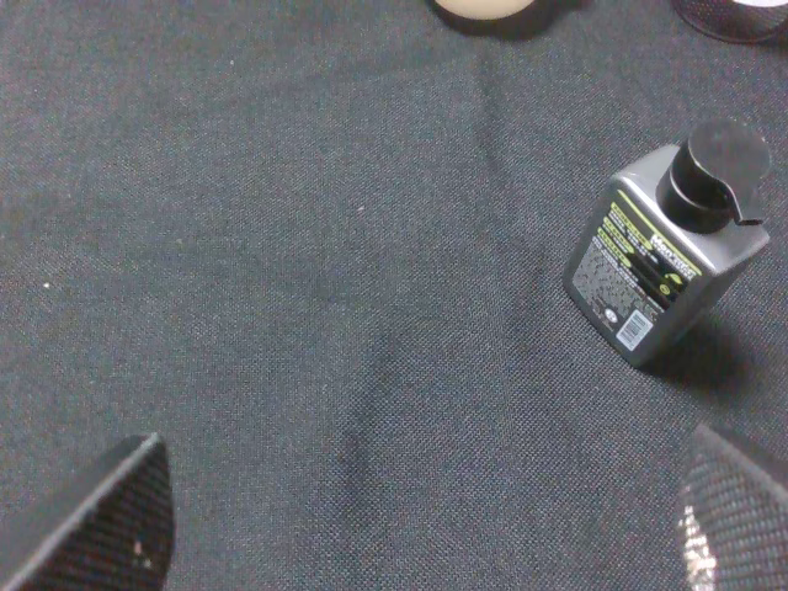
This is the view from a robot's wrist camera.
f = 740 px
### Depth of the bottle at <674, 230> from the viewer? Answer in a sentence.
From the lens, the bottle at <674, 230> is about 30.7 centimetres away.

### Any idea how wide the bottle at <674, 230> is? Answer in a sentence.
The width across the bottle at <674, 230> works out to 6.5 centimetres.

